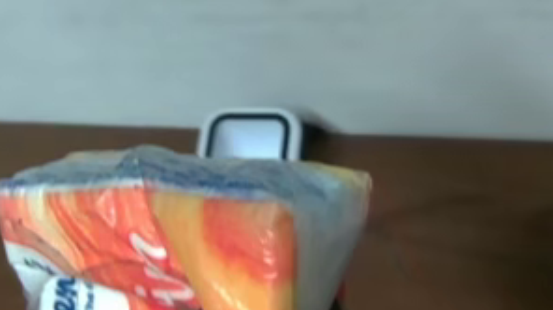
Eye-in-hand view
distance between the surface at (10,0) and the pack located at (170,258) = 54.7 cm
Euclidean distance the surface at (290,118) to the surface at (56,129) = 32.1 cm
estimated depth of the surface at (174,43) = 55.4 cm
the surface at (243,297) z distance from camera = 7.9 cm
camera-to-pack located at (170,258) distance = 9.5 cm
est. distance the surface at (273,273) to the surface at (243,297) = 0.5 cm
